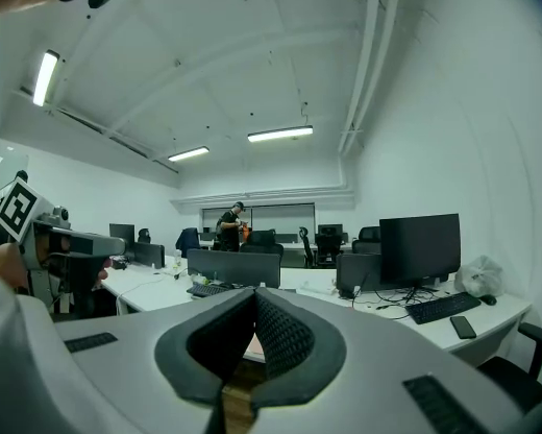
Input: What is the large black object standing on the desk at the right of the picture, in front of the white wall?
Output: It is a computer monitor.
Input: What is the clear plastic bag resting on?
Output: On the white desk.
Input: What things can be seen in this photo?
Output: There are white desks, monitors, keyboards, office chairs, a phone, a plastic bag, ceiling lights, a person and the gripper's jaws.
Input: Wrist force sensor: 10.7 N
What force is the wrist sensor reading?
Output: 10.7 N
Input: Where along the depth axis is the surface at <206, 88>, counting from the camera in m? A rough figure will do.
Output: 2.0m.
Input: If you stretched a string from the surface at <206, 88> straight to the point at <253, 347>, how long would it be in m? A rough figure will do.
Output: 3.2m.
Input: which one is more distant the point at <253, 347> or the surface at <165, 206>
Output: The surface at <165, 206>.
